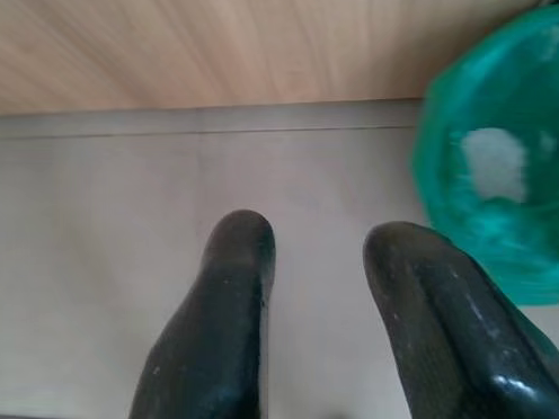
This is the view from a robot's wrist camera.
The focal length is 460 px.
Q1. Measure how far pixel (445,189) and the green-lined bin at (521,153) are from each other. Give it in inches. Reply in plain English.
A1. The actual distance between pixel (445,189) and the green-lined bin at (521,153) is close to 6.4in.

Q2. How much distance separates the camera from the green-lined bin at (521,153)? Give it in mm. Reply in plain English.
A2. The range from the camera to the green-lined bin at (521,153) is 551mm.

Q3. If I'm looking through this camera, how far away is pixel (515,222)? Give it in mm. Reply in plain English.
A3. From the lens, pixel (515,222) is about 400mm away.

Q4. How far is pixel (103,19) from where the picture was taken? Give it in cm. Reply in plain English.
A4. The estimated depth of pixel (103,19) from the camera is 50.2cm.

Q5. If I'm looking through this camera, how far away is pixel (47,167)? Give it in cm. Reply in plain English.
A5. Looking through the camera, pixel (47,167) is about 80.7cm away.

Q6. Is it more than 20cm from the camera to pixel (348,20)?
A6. Yes.

